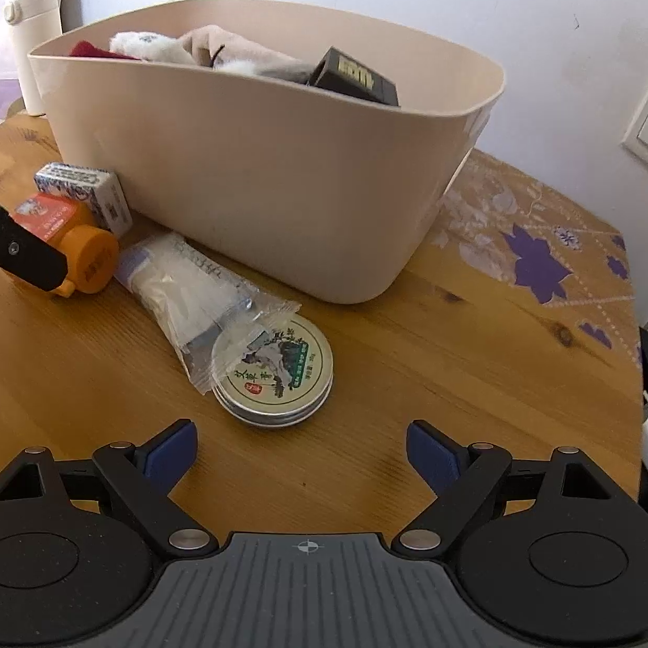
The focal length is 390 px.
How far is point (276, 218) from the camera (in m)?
0.162
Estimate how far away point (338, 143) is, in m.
0.117
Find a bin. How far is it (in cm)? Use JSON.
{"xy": [284, 176], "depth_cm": 14.0}
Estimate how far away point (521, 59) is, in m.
0.261
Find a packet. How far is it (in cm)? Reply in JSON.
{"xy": [185, 294], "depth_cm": 16.6}
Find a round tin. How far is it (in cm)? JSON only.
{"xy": [276, 373], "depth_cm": 15.8}
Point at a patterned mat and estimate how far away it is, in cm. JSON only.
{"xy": [535, 244], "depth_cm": 27.0}
